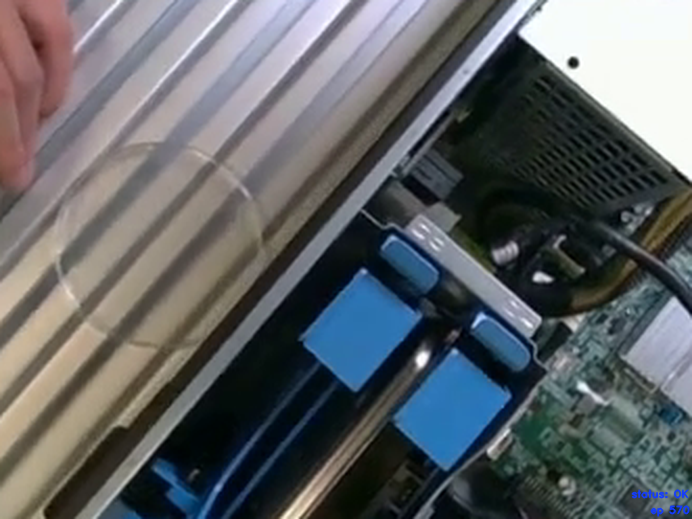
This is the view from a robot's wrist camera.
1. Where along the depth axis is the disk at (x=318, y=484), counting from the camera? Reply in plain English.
The disk at (x=318, y=484) is at a depth of 22.2cm.
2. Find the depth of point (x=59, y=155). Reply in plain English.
From the viewpoint of this photo, point (x=59, y=155) is 37.2cm away.
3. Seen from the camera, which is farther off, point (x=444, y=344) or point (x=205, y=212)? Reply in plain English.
For point (x=444, y=344) versus point (x=205, y=212), the deeper object is point (x=205, y=212).
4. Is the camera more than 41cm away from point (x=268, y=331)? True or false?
False
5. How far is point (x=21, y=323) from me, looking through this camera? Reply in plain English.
From the viewpoint of this photo, point (x=21, y=323) is 36.5cm away.
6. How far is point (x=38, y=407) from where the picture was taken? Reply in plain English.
Seen from the camera, point (x=38, y=407) lies at a depth of 36.3cm.
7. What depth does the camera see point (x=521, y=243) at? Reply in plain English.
The distance from the camera to point (x=521, y=243) is 37.6cm.
